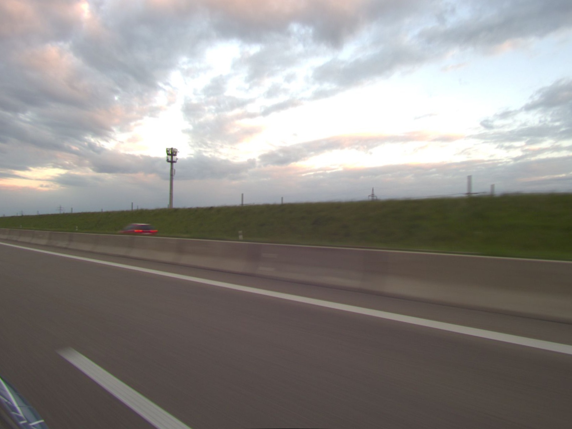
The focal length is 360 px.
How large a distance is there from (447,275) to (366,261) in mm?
1532

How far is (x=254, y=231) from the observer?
1604 inches

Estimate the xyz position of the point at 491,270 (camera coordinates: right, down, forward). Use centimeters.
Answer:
(322, 85, 556)

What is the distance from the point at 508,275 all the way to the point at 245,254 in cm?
603

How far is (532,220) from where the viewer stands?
24391mm

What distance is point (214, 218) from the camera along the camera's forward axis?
4958 centimetres

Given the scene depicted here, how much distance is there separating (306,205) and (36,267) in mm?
32163

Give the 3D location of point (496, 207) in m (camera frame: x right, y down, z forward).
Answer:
(16.22, -0.51, 27.30)

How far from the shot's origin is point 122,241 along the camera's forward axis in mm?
14376

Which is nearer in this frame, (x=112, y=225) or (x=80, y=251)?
(x=80, y=251)

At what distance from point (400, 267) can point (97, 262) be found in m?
10.5

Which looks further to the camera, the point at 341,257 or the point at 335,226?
the point at 335,226

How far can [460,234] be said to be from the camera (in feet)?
86.3

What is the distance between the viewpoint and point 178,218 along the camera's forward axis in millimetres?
56280

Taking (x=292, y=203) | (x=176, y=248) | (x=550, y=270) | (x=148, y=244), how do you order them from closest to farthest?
1. (x=550, y=270)
2. (x=176, y=248)
3. (x=148, y=244)
4. (x=292, y=203)

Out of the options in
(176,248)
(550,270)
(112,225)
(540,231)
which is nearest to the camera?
(550,270)

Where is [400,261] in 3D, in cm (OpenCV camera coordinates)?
(213, 85, 658)

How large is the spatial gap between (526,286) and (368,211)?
97.2ft

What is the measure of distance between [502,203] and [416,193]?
798 centimetres

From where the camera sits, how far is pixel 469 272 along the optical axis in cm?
572

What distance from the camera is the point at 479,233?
25297mm

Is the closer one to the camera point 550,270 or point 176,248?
point 550,270

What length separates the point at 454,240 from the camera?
26.1m
